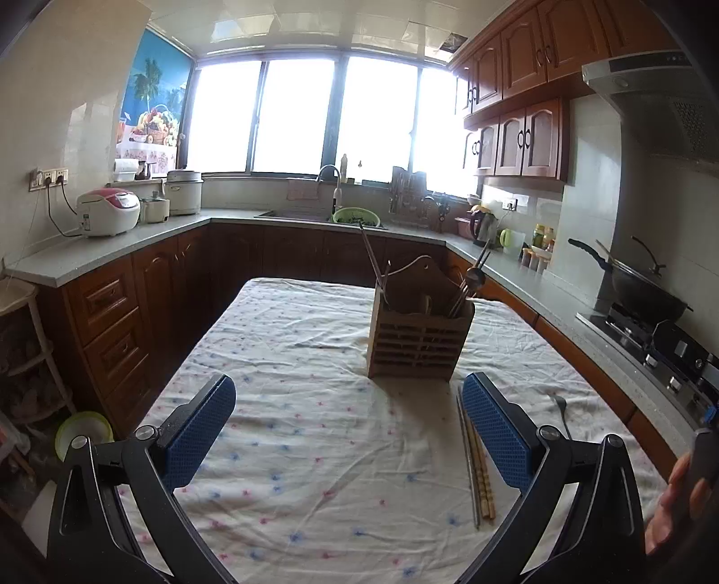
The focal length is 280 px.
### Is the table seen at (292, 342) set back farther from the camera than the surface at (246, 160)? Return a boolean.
false

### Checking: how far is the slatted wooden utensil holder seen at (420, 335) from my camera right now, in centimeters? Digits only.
38.9

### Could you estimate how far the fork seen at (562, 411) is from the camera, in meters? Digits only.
0.328

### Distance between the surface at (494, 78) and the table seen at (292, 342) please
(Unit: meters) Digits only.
1.749

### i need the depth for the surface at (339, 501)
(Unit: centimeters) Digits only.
21.6

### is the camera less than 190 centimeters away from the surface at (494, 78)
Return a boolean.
true

